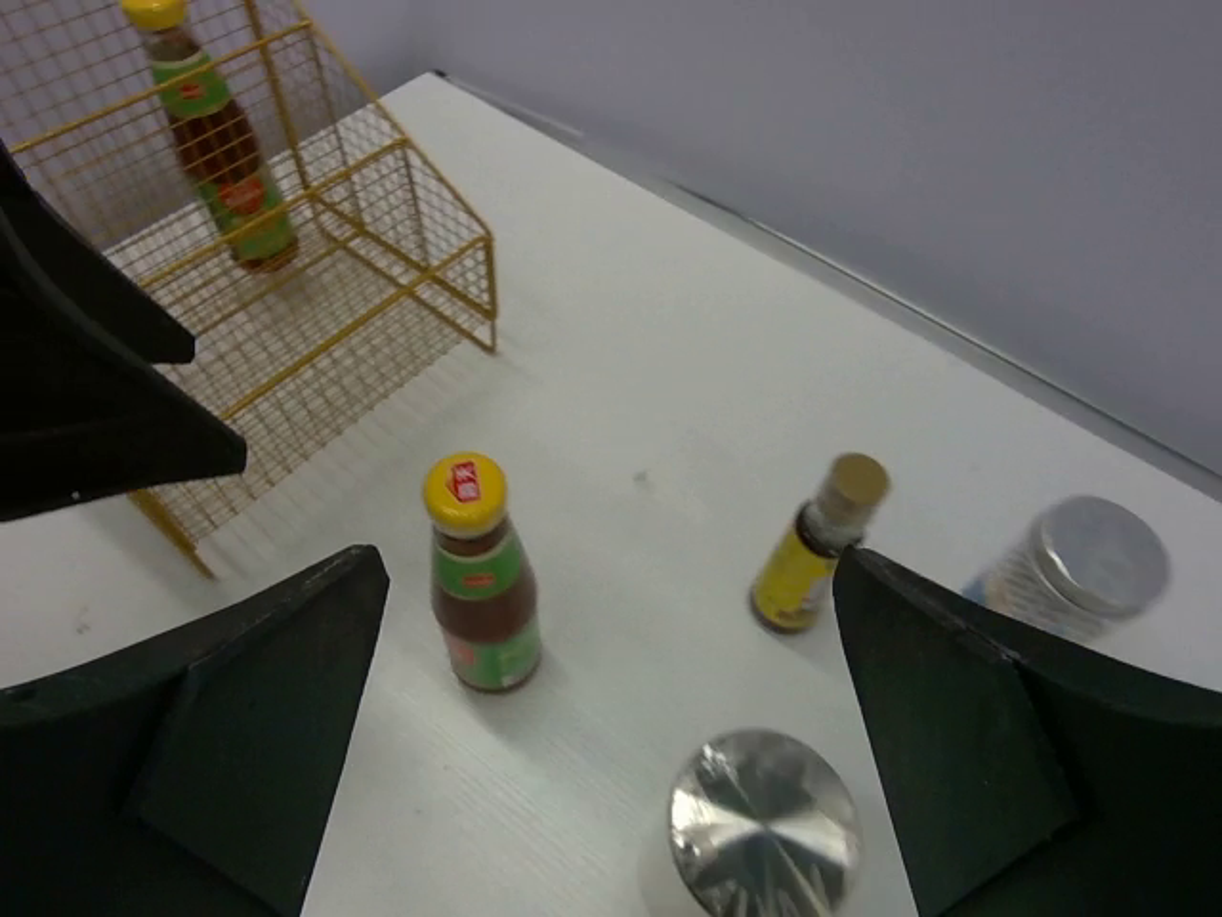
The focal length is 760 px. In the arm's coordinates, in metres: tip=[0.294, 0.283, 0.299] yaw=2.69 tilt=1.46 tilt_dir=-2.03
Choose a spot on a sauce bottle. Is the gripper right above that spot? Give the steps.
Sauce bottle: at (485, 591)
Spot straight below the gripper: (577, 816)
Gap right in the image ≈ -0.044 m
Gap up in the image ≈ 0.071 m
Image right, in the arm's axes = (cos(yaw), sin(yaw)) = (cos(2.69), sin(2.69)) = (-0.900, 0.436)
Image up, in the arm's axes = (-sin(yaw), cos(yaw)) = (-0.436, -0.900)
Move = gap right · image right + gap up · image up = -0.044 · (-0.900, 0.436) + 0.071 · (-0.436, -0.900) = (0.009, -0.083) m
Goal = tip + move = (0.294, 0.283) + (0.009, -0.083) = (0.303, 0.200) m
Distance to move = √(0.009² + (-0.083)²) = 0.083 m
Lined up (within 0.02 m)? 0.083 ≥ 0.02, so no
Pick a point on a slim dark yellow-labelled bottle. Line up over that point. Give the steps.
Slim dark yellow-labelled bottle: at (791, 587)
Spot straight below the gripper: (577, 816)
Gap right in the image ≈ 0.114 m
Gap up in the image ≈ 0.108 m
Image right, in the arm's axes = (cos(yaw), sin(yaw)) = (cos(2.69), sin(2.69)) = (-0.900, 0.436)
Image up, in the arm's axes = (-sin(yaw), cos(yaw)) = (-0.436, -0.900)
Move = gap right · image right + gap up · image up = 0.114 · (-0.900, 0.436) + 0.108 · (-0.436, -0.900) = (-0.150, -0.047) m
Goal = tip + move = (0.294, 0.283) + (-0.150, -0.047) = (0.144, 0.236) m
Distance to move = √((-0.150)² + (-0.047)²) = 0.157 m
Lined up to begin with (within 0.02 m)? 0.157 ≥ 0.02, so no
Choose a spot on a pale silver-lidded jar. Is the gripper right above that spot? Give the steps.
Pale silver-lidded jar: at (760, 816)
Spot straight below the gripper: (577, 816)
Gap right in the image ≈ 0.062 m
Gap up in the image ≈ -0.023 m
Image right, in the arm's axes = (cos(yaw), sin(yaw)) = (cos(2.69), sin(2.69)) = (-0.900, 0.436)
Image up, in the arm's axes = (-sin(yaw), cos(yaw)) = (-0.436, -0.900)
Move = gap right · image right + gap up · image up = 0.062 · (-0.900, 0.436) + (-0.023) · (-0.436, -0.900) = (-0.046, 0.048) m
Goal = tip + move = (0.294, 0.283) + (-0.046, 0.048) = (0.248, 0.331) m
Distance to move = √((-0.046)² + 0.048²) = 0.066 m
Lined up (within 0.02 m)? 0.066 ≥ 0.02, so no
